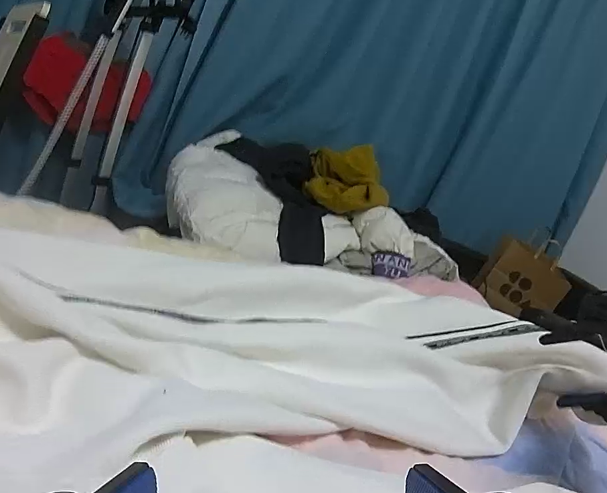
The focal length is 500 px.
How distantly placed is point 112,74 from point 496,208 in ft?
4.781

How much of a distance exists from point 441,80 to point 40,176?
1.368 m

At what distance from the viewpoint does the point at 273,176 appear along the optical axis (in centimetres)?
138.6

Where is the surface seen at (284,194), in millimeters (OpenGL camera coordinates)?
(-51, 138, -1335)

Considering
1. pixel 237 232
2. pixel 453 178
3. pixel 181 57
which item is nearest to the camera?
pixel 237 232

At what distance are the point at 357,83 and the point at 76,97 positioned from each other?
89.6cm

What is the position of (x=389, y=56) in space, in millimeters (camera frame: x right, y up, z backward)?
(295, 667, -1636)

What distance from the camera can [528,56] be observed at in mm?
1731

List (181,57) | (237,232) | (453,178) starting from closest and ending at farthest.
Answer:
1. (237,232)
2. (181,57)
3. (453,178)

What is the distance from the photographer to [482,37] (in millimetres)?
1680

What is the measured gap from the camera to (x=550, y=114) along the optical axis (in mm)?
1803

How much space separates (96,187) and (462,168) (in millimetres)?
1252

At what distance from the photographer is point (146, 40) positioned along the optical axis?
4.008 feet

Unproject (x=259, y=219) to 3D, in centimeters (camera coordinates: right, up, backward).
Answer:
(-10.1, 6.5, -117.9)

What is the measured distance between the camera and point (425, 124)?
174.1cm

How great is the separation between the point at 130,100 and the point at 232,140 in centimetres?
35.9

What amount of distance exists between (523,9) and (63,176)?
1.711 metres

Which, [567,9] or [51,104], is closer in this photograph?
[51,104]

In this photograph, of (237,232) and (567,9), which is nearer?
(237,232)

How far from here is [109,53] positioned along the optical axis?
124.8 centimetres

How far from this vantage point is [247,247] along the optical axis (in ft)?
3.689

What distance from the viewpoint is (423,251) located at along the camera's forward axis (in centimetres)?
132.7
